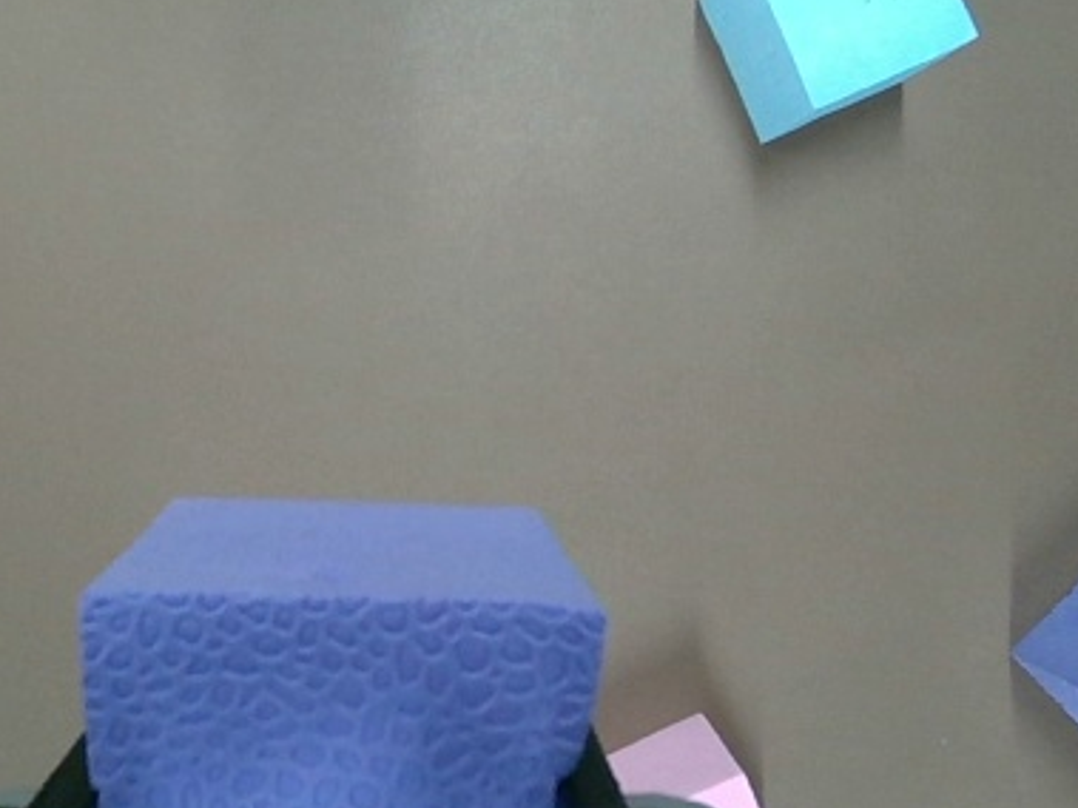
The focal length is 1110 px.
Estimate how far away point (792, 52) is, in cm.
35.5
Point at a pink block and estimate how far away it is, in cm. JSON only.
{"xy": [681, 761], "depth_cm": 38.8}
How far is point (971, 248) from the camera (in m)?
0.41
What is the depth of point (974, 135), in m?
0.41
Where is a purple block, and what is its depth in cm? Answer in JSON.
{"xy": [339, 695], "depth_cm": 12.6}
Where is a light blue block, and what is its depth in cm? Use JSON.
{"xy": [834, 4], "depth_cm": 35.5}
